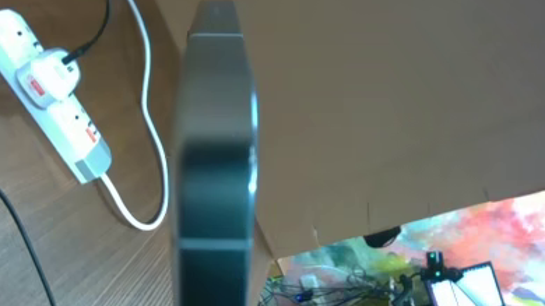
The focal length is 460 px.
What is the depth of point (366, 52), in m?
0.774
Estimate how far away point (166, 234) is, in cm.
67.5
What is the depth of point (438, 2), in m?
0.714
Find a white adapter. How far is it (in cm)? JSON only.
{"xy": [44, 80], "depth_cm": 46.3}
